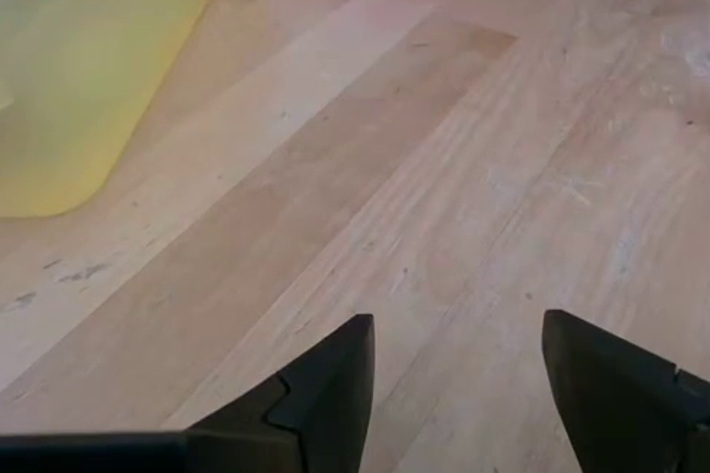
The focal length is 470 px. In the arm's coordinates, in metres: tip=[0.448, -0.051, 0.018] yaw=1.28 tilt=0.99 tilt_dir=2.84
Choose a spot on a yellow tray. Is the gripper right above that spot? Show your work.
Yellow tray: pixel (58, 55)
Where the gripper would land: (447, 369)
Gap right in the picture ≈ -0.129 m
Gap up in the picture ≈ 0.095 m
Picture right, in the arm's axes = (cos(yaw), sin(yaw)) = (cos(1.28), sin(1.28)) = (0.287, 0.958)
Picture up, in the arm's axes = (-sin(yaw), cos(yaw)) = (-0.958, 0.287)
Move = gap right × picture right + gap up × picture up = -0.129 × (0.287, 0.958) + 0.095 × (-0.958, 0.287) = (-0.128, -0.096) m
New position = tip + move = (0.448, -0.051) + (-0.128, -0.096) = (0.320, -0.147) m
Distance to move = √((-0.128)² + (-0.096)²) = 0.160 m
Lined up (within 0.02 m)? 0.160 ≥ 0.02, so no
